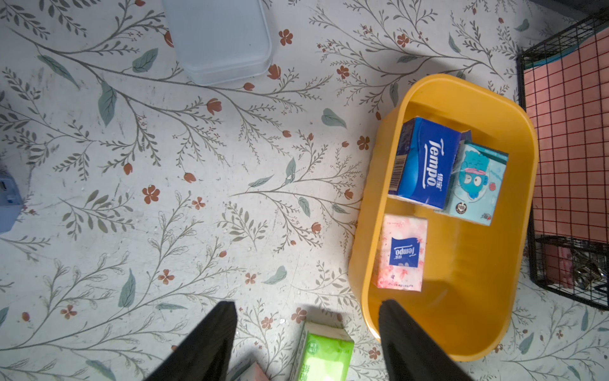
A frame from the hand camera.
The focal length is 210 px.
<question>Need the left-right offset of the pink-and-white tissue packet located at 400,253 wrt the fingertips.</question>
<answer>right: 10.2 centimetres</answer>
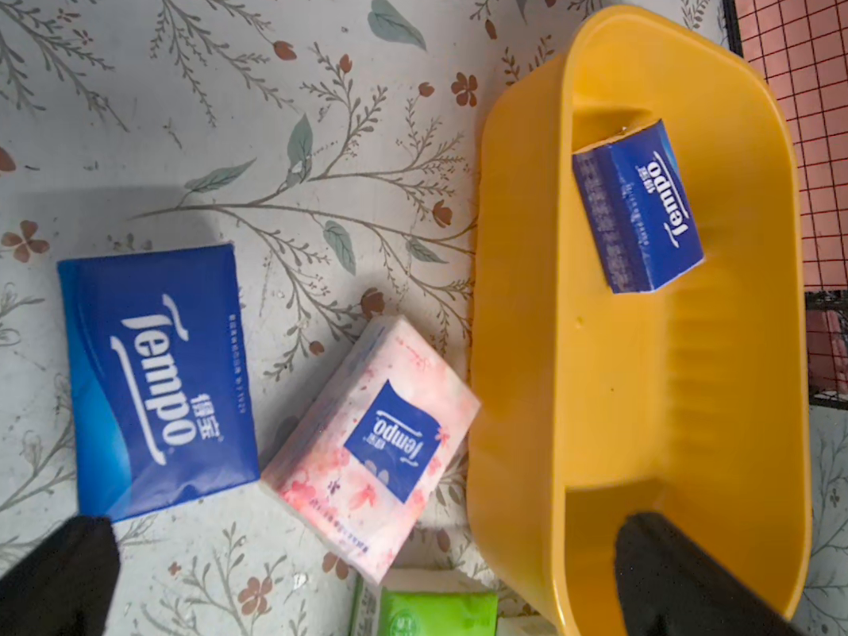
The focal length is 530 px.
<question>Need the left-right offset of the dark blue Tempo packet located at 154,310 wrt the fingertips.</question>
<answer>left: 6.1 centimetres</answer>
